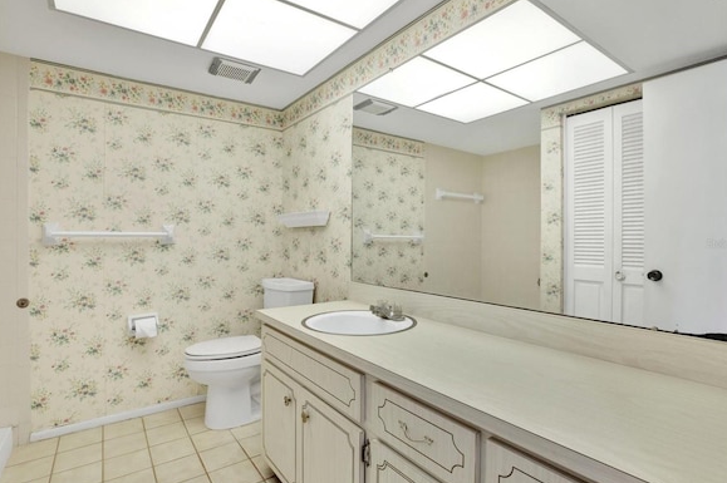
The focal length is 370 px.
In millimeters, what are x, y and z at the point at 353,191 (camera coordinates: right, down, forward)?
(-62, -292, 2167)

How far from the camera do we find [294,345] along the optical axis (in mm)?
1506

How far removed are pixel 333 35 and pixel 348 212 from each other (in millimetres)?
921

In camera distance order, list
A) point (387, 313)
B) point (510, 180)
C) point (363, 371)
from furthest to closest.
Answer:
1. point (387, 313)
2. point (510, 180)
3. point (363, 371)

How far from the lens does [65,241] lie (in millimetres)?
2155

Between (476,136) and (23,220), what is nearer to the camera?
(476,136)

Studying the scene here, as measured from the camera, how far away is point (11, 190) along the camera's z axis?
1.99 meters

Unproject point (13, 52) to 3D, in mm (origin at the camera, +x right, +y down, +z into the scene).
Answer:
(-1905, -1030, 1974)

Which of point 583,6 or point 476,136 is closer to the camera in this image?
point 583,6

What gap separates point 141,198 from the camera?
7.82 feet

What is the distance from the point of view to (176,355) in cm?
250

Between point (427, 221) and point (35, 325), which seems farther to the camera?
point (35, 325)

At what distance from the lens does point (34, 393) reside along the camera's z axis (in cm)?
207

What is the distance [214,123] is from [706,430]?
285 cm

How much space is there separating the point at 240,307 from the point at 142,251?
0.77 metres

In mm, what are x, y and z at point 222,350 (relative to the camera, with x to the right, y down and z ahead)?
(-855, 661, 2230)

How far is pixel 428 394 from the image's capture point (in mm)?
887

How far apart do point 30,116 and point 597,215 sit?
2820 millimetres

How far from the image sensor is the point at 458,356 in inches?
44.7

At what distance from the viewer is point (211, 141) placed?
2642 millimetres

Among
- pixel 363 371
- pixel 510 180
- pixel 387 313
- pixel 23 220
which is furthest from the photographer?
pixel 23 220

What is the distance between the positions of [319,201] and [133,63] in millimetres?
1333

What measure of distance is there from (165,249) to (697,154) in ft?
8.73
